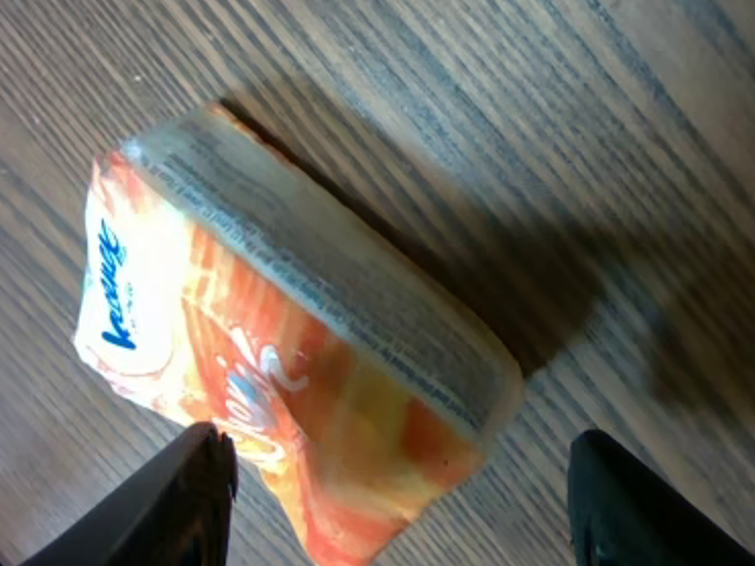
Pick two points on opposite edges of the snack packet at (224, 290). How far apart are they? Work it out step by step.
Actual span: about 7.1 cm
Opposite edges: (94, 174), (448, 490)
Span in pixels = sqrt((448 - 94)^2 + (490 - 174)^2) = 475 px
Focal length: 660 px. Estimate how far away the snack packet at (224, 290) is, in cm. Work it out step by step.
Depth = focal length * actual span / span in pixels = 660 * 7.1 / 475 = 9.9 cm
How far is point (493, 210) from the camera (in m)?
0.103
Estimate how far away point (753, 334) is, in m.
0.092
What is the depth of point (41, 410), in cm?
20.1
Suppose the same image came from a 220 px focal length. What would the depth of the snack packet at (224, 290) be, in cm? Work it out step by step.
Depth = focal length * actual span / span in pixels = 220 * 7.1 / 475 = 3.3 cm
